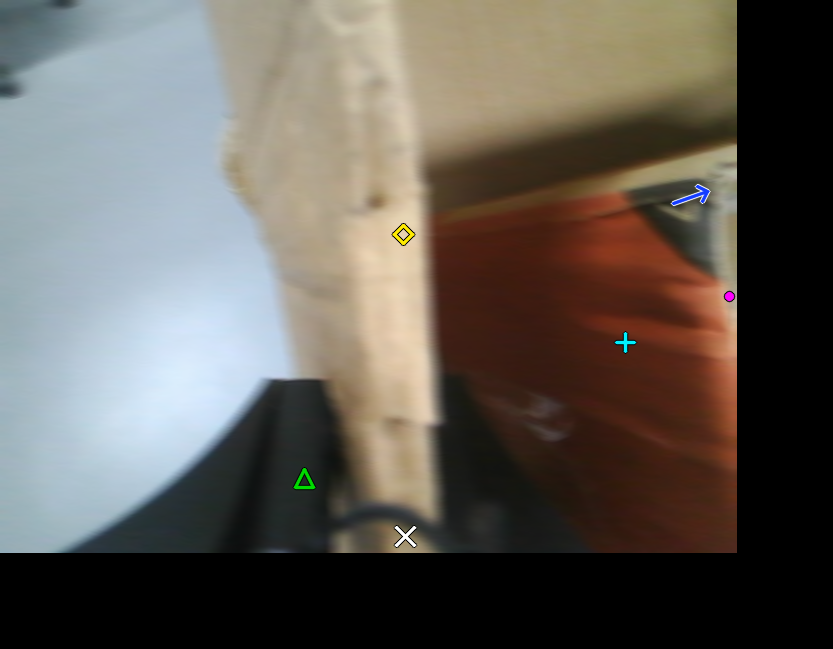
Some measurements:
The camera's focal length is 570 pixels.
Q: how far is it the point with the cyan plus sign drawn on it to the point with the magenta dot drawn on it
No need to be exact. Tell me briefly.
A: roughly 4 centimeters
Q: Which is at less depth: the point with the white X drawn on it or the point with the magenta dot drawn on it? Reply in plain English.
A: Looks like the point with the white X drawn on it.
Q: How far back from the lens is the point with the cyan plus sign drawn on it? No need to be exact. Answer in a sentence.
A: The point with the cyan plus sign drawn on it sits about 20 centimeters away.
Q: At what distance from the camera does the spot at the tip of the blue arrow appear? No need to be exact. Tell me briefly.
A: About 15 centimeters.
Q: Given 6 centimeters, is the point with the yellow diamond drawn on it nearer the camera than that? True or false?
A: False.
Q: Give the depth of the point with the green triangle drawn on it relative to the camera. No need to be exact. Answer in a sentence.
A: The camera is 8 centimeters from the point with the green triangle drawn on it.
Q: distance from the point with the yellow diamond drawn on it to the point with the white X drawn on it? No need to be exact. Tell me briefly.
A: Straight line: 4 centimeters.
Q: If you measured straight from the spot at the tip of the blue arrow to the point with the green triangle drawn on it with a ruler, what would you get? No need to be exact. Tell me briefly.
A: Straight line: 13 centimeters.
